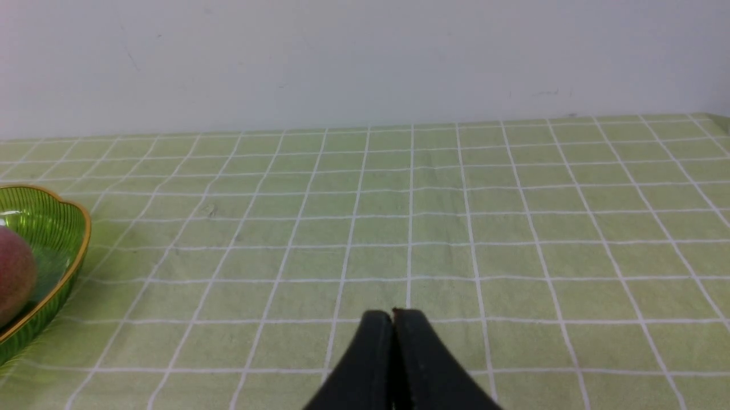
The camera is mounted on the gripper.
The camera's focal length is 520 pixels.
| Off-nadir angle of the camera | 56° |
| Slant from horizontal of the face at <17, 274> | 84° |
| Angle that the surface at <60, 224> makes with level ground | 59° |
